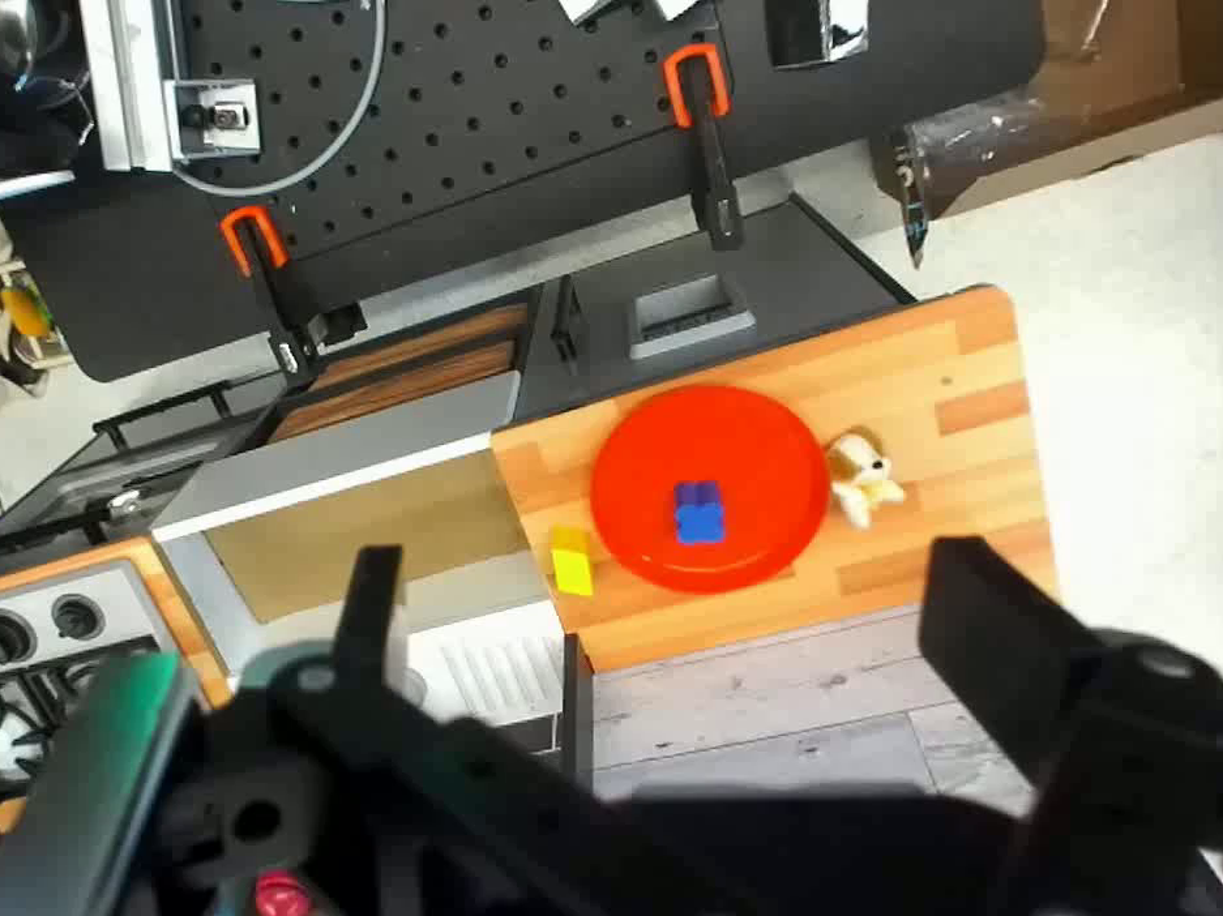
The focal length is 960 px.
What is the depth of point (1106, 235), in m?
1.153
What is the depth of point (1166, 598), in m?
1.334
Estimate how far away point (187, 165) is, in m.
0.585
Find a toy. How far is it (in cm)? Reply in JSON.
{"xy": [862, 478], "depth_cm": 74.7}
